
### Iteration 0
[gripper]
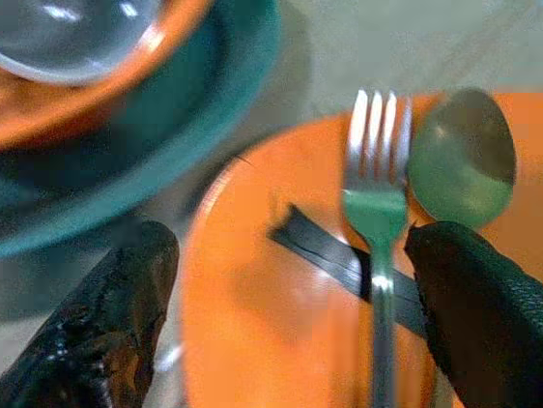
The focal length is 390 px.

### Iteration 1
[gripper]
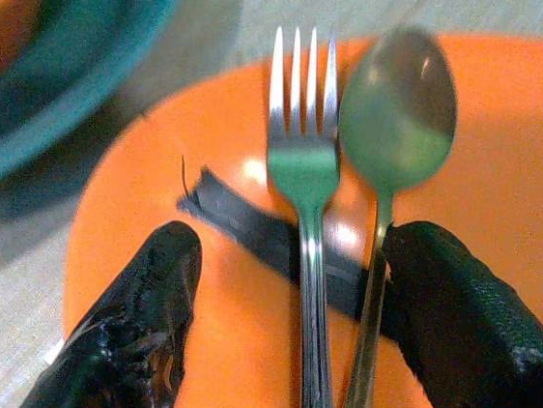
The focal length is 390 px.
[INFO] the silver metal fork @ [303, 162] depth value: 12.7 centimeters

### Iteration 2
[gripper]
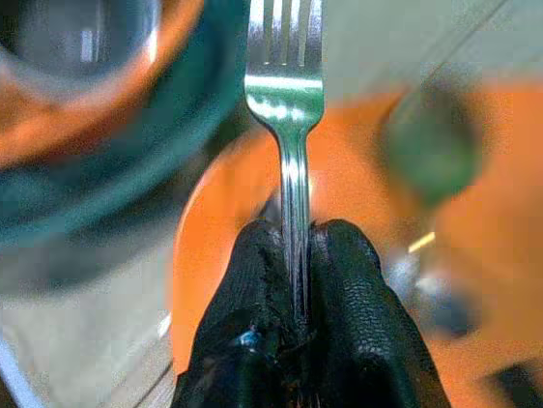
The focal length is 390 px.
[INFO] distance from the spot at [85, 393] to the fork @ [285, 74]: 13.2 centimeters

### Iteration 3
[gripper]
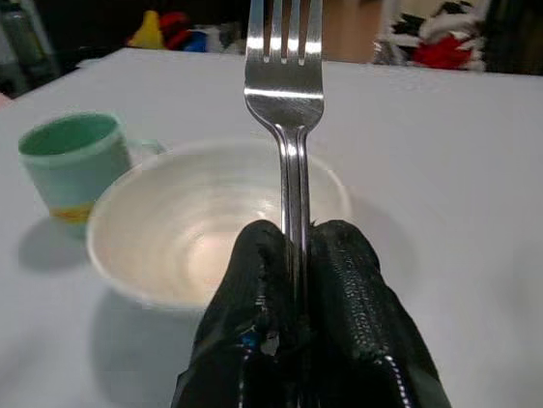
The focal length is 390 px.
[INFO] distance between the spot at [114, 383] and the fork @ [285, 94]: 19.2 centimeters
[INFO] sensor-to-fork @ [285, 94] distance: 12.1 centimeters

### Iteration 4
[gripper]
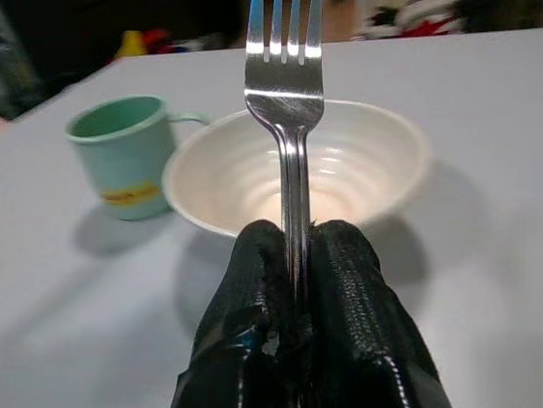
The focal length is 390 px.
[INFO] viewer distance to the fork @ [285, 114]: 11.6 centimeters
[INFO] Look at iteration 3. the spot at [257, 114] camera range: 11.7 centimeters
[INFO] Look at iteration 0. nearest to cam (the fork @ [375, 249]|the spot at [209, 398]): the spot at [209, 398]
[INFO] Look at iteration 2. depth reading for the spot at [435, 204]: 15.5 centimeters
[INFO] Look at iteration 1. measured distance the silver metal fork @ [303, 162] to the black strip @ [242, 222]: 2.8 centimeters
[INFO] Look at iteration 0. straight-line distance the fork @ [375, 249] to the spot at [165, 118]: 10.6 centimeters
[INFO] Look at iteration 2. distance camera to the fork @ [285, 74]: 11.3 centimeters
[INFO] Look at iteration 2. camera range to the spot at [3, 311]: 16.5 centimeters
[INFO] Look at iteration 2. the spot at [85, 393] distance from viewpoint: 14.4 centimeters
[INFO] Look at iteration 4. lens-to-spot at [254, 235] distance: 8.5 centimeters
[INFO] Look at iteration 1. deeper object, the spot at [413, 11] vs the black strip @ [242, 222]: the spot at [413, 11]
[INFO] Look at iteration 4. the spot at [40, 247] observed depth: 30.9 centimeters
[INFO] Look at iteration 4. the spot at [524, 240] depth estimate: 24.5 centimeters
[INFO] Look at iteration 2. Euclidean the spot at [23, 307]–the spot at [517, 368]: 18.6 centimeters
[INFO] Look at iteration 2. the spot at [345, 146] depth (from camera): 17.2 centimeters
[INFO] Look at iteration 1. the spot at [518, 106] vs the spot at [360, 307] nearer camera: the spot at [360, 307]
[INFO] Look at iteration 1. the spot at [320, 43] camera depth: 15.8 centimeters
